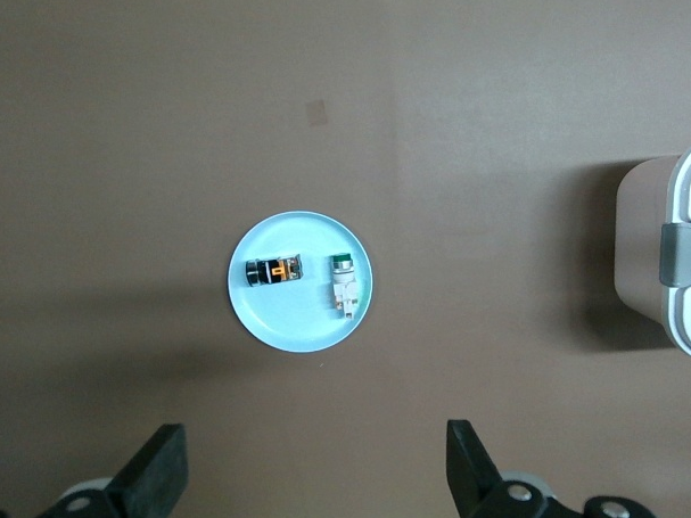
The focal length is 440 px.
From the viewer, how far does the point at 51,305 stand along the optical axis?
22.97 inches

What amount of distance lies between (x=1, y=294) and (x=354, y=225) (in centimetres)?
47.6

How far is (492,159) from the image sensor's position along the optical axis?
566 mm

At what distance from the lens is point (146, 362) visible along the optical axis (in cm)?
59.6

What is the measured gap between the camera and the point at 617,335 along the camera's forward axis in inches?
23.58

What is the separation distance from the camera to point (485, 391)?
1.993 feet

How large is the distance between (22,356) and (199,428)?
0.844ft

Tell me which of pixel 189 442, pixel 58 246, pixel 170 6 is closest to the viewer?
pixel 170 6

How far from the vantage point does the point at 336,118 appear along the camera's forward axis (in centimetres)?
55.7

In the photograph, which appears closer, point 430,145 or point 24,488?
point 430,145

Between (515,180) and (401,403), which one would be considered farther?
(401,403)

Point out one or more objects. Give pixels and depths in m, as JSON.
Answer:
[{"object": "small white-and-green component", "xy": [345, 285], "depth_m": 0.551}, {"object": "white box", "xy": [688, 328], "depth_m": 0.440}, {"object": "orange switch", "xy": [273, 270], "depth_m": 0.551}, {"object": "light blue plate", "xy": [301, 330], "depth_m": 0.589}]

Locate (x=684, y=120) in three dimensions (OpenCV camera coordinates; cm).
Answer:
(43.6, -17.8, 56.2)

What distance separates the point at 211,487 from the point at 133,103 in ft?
1.743

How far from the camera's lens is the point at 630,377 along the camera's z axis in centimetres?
60.7

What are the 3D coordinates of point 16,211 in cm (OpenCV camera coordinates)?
(-42.4, -6.2, 56.6)

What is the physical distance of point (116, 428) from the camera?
0.608 metres

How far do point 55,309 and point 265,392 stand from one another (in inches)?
11.88
